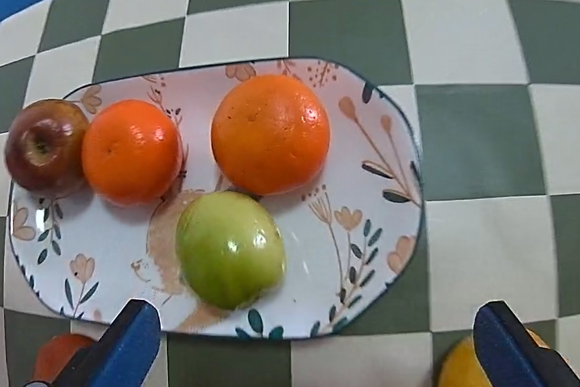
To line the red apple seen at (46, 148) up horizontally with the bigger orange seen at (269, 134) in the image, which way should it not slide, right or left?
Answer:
left
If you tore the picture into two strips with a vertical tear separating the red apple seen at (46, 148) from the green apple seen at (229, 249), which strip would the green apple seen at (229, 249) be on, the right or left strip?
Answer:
right
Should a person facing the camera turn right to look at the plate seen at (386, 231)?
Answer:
no
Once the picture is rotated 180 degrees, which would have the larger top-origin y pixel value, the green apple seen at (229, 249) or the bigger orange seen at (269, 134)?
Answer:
the bigger orange
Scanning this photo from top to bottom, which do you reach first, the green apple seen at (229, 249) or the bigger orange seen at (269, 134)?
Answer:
the bigger orange
